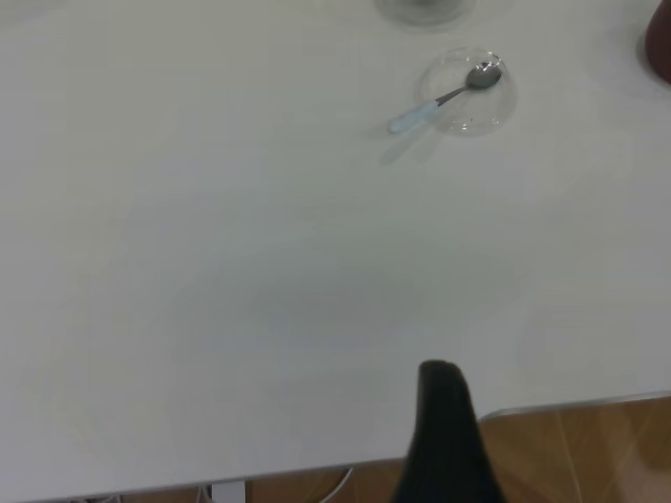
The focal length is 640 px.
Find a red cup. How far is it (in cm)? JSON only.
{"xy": [655, 46], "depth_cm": 56.0}
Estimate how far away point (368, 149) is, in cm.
55.7
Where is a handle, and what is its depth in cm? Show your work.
Position in the image: (411, 117)
Endpoints: (388, 131), (438, 104)
Size in the image = √((438 − 388)² + (131 − 104)²) = 57 px
True size ≈ 5.1 cm
Distance from the camera = focal length × true size ÷ size in the image = 640 × 5.1 ÷ 57 = 57.3 cm
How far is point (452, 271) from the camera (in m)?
0.505
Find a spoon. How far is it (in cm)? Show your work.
Position in the image: (485, 73)
Endpoints: (393, 134), (497, 68)
Size in the image = √((497 − 393)² + (134 − 68)²) = 123 px
True size ≈ 11.6 cm
Distance from the camera = focal length × true size ÷ size in the image = 640 × 11.6 ÷ 123 = 60.4 cm
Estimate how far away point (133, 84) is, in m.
0.591
